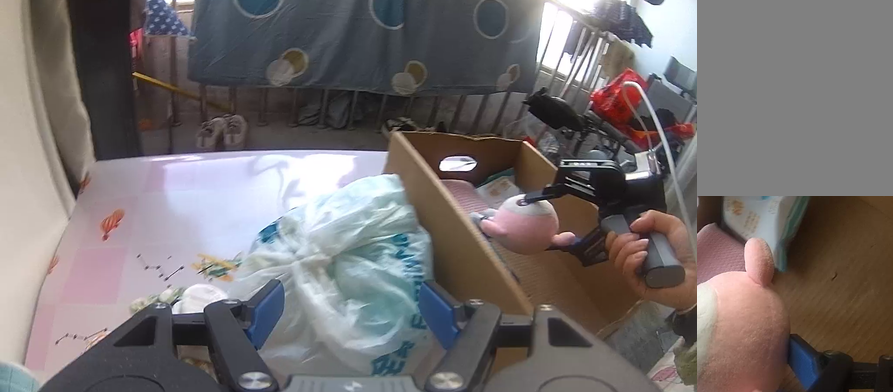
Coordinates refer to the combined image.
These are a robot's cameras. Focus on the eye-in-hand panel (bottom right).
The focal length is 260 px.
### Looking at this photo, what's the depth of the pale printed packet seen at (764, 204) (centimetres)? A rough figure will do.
Somewhere near 25 centimetres.

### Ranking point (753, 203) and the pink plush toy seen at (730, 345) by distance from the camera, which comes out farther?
Looks like point (753, 203).

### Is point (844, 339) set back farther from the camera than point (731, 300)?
yes

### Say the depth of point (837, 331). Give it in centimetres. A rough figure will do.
Close to 23 centimetres.

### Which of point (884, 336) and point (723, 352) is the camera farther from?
point (884, 336)

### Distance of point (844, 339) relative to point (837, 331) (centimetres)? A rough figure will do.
The distance is about 1 centimetre.

